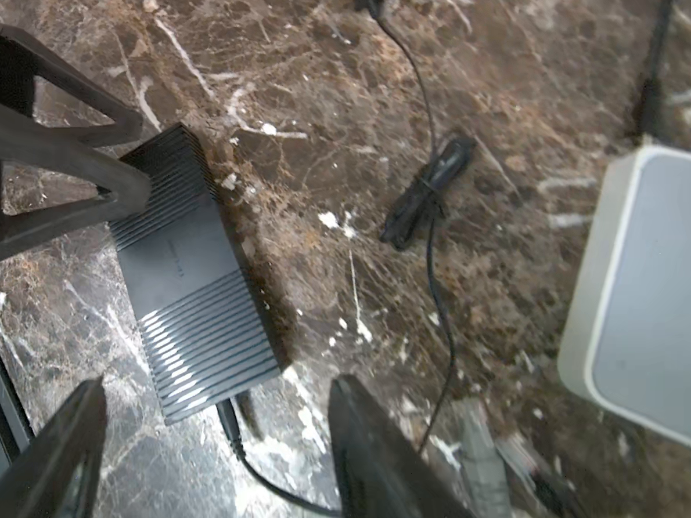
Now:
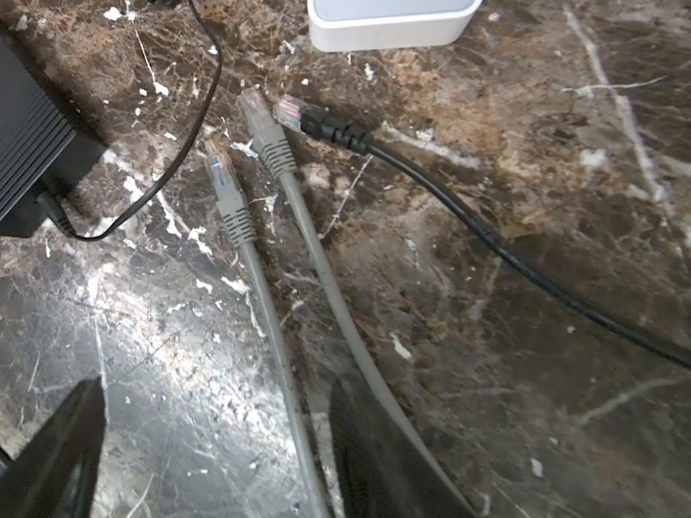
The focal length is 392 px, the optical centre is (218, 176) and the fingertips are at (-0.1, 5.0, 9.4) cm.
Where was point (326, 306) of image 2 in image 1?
out of view
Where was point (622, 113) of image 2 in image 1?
out of view
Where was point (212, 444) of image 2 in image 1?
out of view
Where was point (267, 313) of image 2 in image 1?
out of view
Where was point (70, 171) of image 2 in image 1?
[253, 384]
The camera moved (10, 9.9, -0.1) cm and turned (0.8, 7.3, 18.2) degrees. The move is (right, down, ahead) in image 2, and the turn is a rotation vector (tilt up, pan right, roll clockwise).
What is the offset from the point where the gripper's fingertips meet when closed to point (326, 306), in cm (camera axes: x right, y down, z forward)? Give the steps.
Same point in image 1: out of view, so can't triangulate
Estimated depth ≈ 17.3 cm
Right of the camera ≈ 4.7 cm
Down from the camera ≈ 5.4 cm
From the fingertips = (right, down, depth) - fingertips = (4.7, 5.4, 17.3) - (-0.1, 5.0, 9.4) = (4.8, 0.4, 7.9) cm
Between the fingers? no
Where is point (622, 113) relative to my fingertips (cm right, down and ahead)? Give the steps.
Same point in image 1: out of view, so can't triangulate
Estimated depth ≈ 15.6 cm
Right of the camera = (x - centre x) · depth / focal length = (622 - 218) · 15.6 / 392 = 16.1 cm
Down from the camera = (y - centre y) · depth / focal length = (113 - 176) · 15.6 / 392 = -2.5 cm
From the fingertips = (right, down, depth) - fingertips = (16.1, -2.5, 15.6) - (-0.1, 5.0, 9.4) = (16.2, -7.5, 6.2) cm
Between the fingers? no
